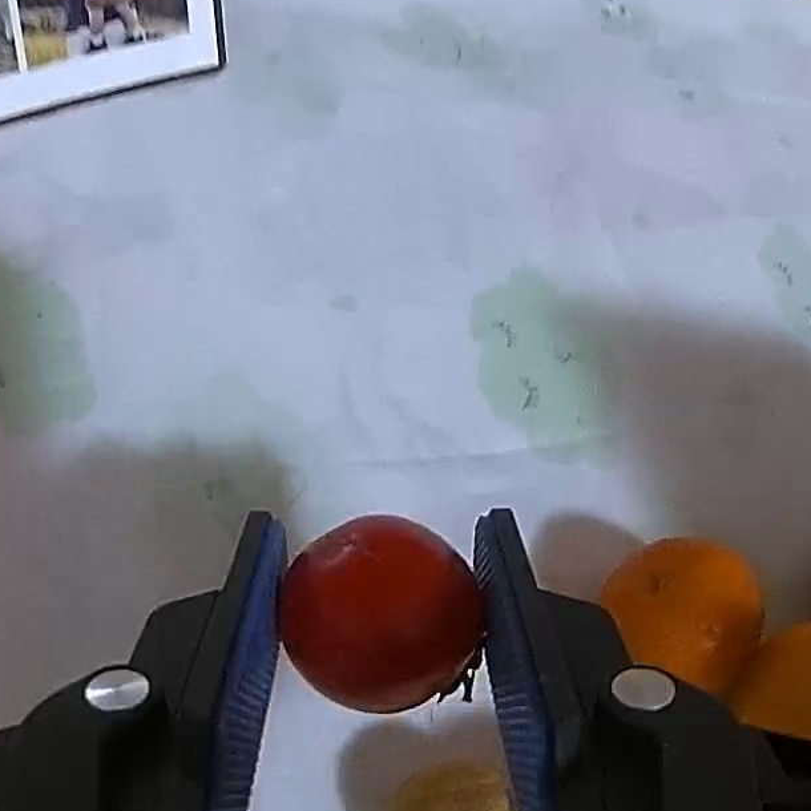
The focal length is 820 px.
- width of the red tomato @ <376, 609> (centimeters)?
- The real width of the red tomato @ <376, 609> is roughly 2.9 centimetres.
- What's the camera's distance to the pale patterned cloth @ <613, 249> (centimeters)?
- The scene depth at the pale patterned cloth @ <613, 249> is 27.9 centimetres.
